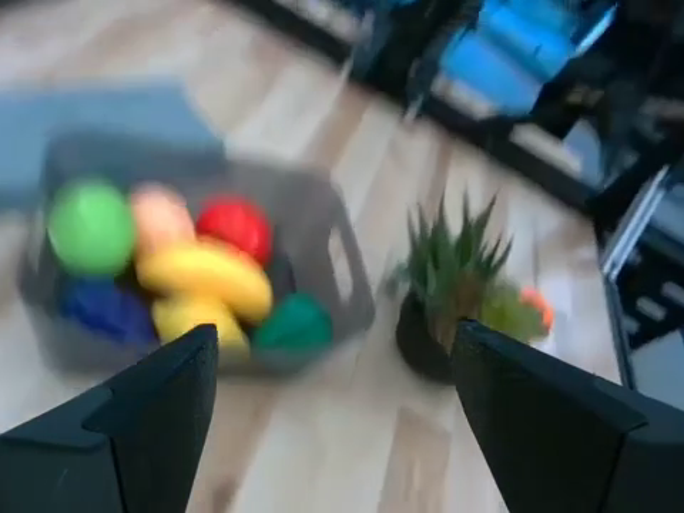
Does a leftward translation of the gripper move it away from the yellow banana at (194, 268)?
No

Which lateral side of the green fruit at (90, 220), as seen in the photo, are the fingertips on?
right

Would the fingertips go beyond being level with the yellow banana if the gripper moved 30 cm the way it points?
Yes

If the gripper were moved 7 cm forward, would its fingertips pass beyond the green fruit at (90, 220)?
No

